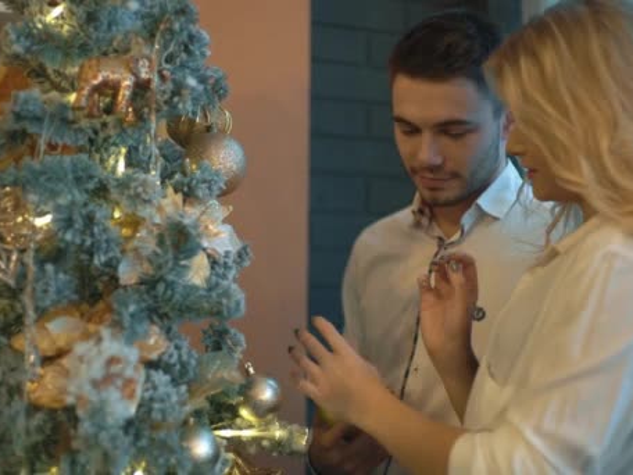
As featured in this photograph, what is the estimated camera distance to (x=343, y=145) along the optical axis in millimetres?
2214

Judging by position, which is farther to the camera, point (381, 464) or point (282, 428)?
point (381, 464)

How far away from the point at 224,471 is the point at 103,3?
53 cm

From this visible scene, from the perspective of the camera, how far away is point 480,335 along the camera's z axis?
4.54 feet

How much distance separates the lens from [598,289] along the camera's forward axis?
0.85 meters

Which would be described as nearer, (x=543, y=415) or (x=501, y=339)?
(x=543, y=415)

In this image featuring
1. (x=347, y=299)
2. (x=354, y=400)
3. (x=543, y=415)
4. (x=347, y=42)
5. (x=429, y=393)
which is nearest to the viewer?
(x=543, y=415)

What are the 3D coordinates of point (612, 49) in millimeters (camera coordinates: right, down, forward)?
(331, -210, 939)

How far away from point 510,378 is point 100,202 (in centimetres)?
50

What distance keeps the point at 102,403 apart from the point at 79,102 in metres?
0.33

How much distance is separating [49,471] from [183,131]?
48 centimetres

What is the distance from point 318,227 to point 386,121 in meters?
0.34

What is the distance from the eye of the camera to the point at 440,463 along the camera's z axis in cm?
93

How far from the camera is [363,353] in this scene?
1.58 m

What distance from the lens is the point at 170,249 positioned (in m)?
0.87

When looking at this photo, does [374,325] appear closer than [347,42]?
Yes

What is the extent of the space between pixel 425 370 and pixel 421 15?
47.9 inches

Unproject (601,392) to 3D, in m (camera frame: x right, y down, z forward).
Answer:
(0.28, 0.15, 0.83)

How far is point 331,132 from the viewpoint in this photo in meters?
2.20

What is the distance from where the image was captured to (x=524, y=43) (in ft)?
3.28

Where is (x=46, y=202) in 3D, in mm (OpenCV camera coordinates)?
(-271, -35, 854)

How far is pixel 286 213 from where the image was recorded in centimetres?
162

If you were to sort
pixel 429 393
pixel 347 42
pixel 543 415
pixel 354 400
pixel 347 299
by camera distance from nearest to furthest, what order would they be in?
pixel 543 415 < pixel 354 400 < pixel 429 393 < pixel 347 299 < pixel 347 42
